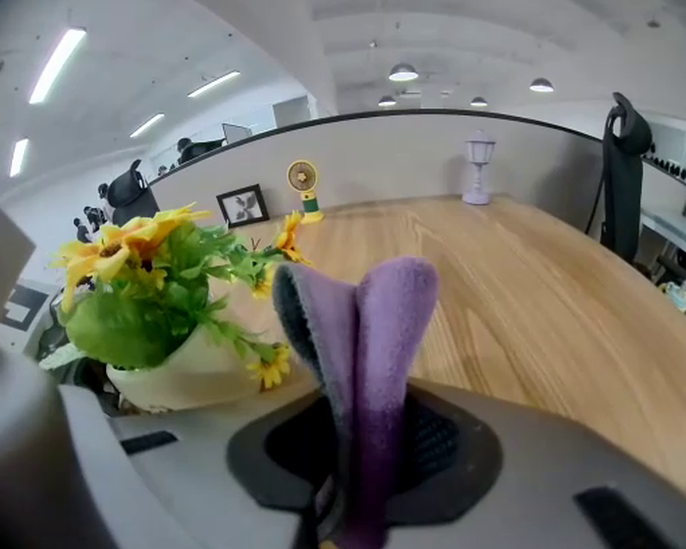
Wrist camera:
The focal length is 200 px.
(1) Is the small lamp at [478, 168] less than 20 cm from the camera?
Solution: No.
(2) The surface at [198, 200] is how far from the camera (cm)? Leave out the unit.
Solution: 61
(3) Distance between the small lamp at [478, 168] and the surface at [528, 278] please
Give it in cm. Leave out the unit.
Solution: 37
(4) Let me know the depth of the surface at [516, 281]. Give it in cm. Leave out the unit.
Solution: 20
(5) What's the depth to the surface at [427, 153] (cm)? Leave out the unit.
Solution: 49
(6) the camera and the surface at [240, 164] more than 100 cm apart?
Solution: No.
